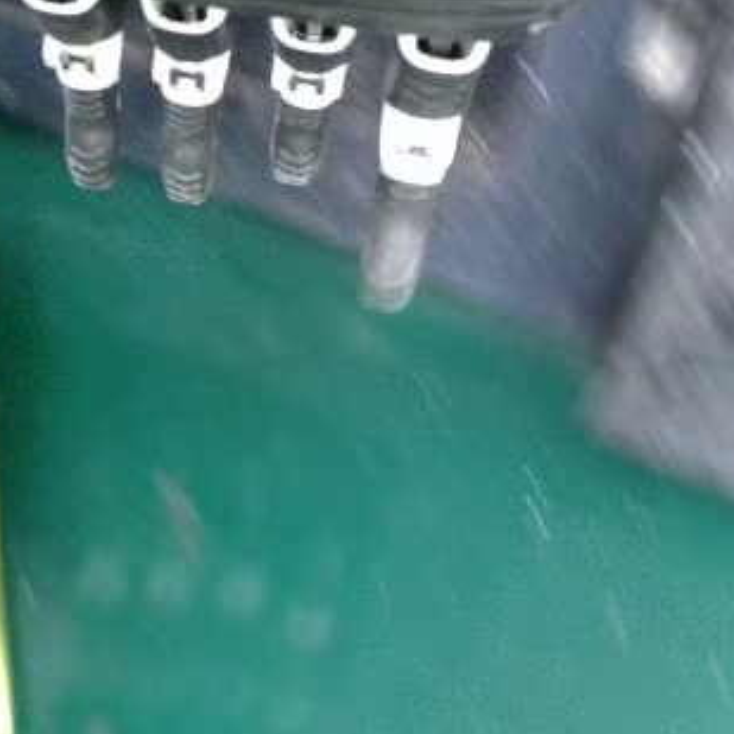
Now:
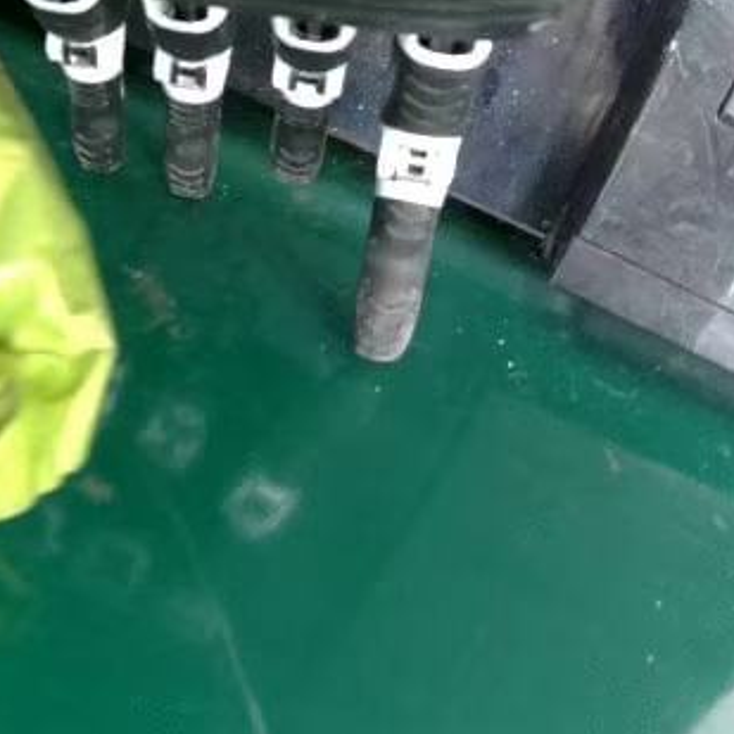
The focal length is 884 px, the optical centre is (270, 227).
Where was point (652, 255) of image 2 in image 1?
[679, 409]
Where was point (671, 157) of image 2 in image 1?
[687, 322]
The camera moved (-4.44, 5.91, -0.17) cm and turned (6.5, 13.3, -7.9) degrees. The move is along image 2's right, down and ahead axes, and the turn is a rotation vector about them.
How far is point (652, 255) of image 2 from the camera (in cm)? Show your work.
Same point in image 1: (679, 409)
Lens distortion: too large to triangulate
Depth by eye ≈ 17.7 cm
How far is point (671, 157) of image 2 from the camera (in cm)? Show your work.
Same point in image 1: (687, 322)
Lens distortion: too large to triangulate
Depth by eye ≈ 17.0 cm
